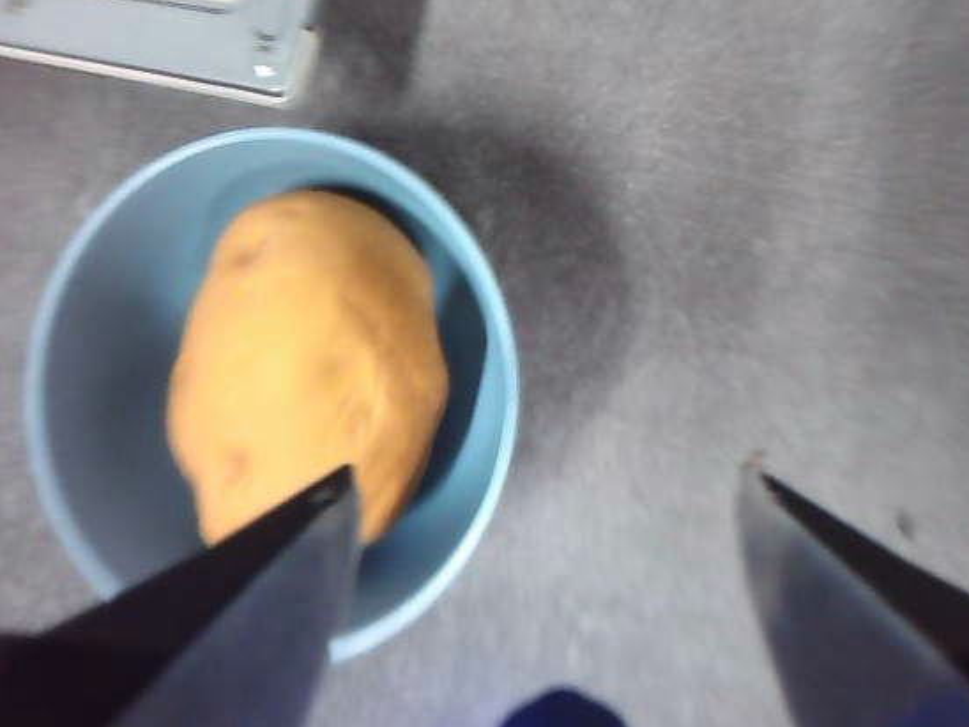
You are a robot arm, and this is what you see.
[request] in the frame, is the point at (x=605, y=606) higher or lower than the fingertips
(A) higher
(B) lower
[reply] (B)
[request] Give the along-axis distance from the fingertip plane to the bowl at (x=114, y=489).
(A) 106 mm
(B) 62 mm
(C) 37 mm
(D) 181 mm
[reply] (B)
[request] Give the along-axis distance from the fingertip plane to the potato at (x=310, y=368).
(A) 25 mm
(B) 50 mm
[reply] (B)
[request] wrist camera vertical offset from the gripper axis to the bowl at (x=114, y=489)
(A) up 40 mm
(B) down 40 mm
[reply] (B)
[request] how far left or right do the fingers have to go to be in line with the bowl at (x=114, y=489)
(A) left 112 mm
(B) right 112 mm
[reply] (A)
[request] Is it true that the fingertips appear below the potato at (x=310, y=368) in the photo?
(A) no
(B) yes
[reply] (B)
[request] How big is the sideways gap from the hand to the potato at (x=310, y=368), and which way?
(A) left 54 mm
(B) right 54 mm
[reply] (A)
